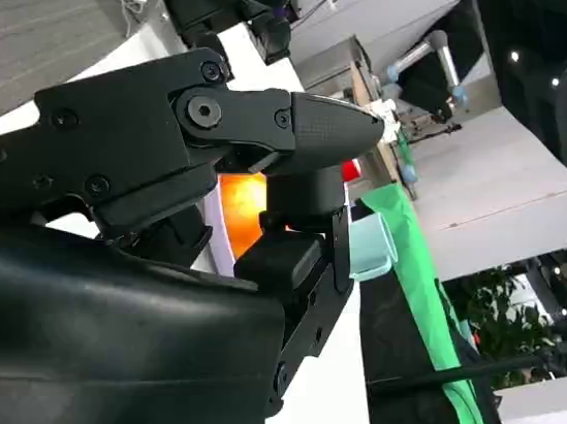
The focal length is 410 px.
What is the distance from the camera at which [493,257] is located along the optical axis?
107.30 inches

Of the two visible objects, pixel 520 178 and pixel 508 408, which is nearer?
pixel 508 408

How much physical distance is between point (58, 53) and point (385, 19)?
2.265m

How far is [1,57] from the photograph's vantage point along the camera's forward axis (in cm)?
109.1

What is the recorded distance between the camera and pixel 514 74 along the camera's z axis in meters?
3.706

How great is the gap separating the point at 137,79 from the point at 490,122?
147.52 inches

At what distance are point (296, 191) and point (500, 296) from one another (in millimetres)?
4498

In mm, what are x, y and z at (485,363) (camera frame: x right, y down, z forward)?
(377, 284, 739)

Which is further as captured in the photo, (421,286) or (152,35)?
(421,286)

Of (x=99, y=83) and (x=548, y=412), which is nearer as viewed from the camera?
(x=99, y=83)

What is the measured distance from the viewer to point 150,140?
6.9cm

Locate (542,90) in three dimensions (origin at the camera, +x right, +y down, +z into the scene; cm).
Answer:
(244.1, -115.1, 375.8)

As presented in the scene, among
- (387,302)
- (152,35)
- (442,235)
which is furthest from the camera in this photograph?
(442,235)

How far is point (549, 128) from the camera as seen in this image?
12.901ft

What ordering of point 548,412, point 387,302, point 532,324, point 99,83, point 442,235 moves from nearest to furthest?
point 99,83
point 387,302
point 548,412
point 442,235
point 532,324

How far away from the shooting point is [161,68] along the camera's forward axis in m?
0.070

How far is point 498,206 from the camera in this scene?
2.580 meters

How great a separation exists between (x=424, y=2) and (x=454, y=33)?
1.071 ft

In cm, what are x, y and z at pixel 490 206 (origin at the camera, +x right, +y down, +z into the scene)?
(134.8, -3.3, 261.2)

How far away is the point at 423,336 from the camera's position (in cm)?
87.5

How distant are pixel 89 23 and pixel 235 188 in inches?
57.54

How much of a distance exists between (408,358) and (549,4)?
3.846 m

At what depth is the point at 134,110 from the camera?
68 mm
